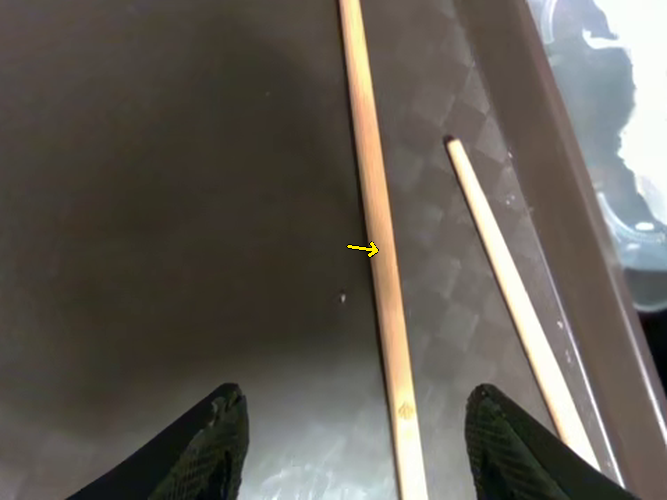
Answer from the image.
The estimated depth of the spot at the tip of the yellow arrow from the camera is 13.6cm.
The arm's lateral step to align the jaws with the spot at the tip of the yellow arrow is 0.8cm right.
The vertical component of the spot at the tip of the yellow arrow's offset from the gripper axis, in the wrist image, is 1.2cm up.
